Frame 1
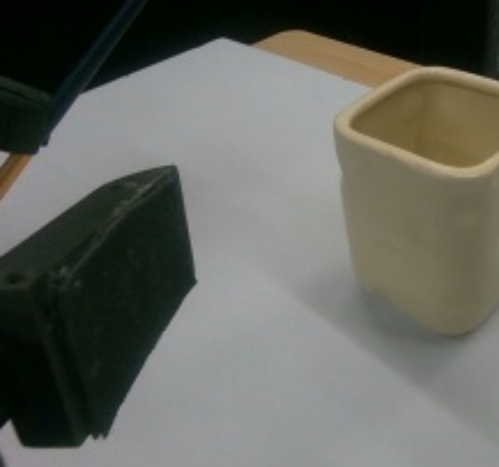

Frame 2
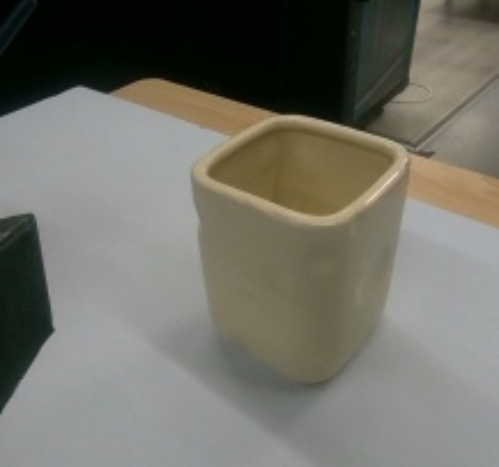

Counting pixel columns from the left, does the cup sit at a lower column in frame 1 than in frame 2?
No.
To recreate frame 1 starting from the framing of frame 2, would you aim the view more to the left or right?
Left.
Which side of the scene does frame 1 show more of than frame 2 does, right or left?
Left.
